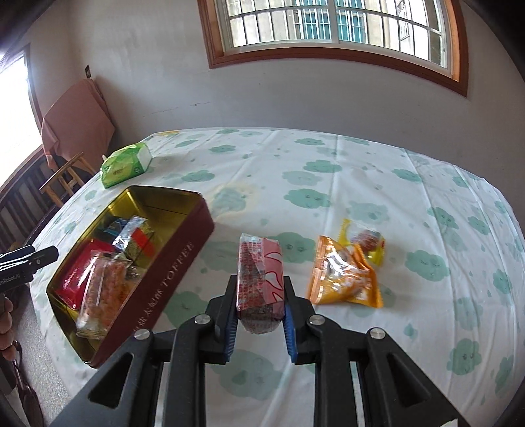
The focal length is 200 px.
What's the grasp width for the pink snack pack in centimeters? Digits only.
2.3

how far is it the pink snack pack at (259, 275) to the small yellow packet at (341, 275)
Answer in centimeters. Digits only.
10.6

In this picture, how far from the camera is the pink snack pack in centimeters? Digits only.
10.2

